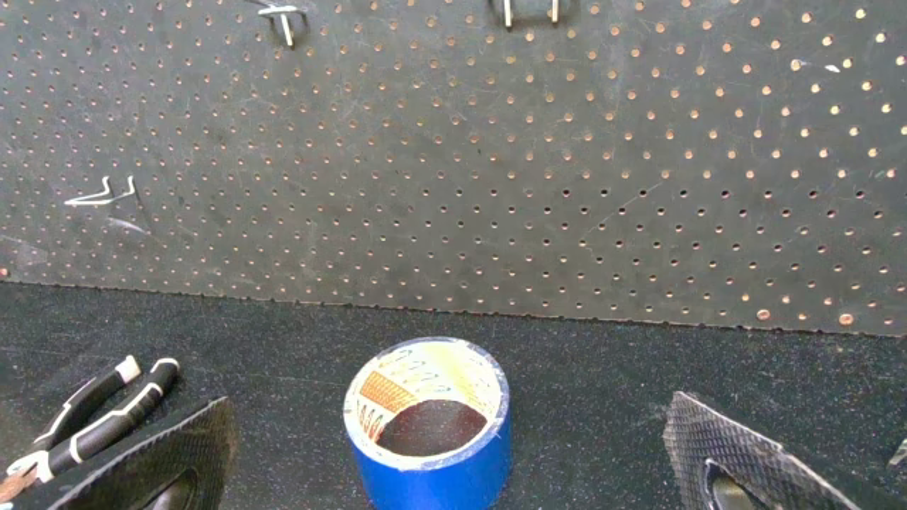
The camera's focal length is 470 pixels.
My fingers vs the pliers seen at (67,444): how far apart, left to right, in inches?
That's 9.8 inches to the left.
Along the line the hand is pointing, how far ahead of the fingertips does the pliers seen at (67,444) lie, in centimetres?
About 12.7 centimetres, forward only.
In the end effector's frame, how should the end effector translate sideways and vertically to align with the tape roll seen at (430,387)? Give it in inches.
It's 0.7 inches to the left and 5.6 inches down.
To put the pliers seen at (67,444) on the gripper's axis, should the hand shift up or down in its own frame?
In the end effector's frame, pointing straight at the pliers seen at (67,444) requires the gripper to move down.
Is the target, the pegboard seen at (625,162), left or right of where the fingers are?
Right, no doubt.
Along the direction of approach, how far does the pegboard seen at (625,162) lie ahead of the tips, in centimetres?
I'd say 23.7 centimetres.
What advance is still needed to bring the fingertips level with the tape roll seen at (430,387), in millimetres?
Looks like 154 millimetres.
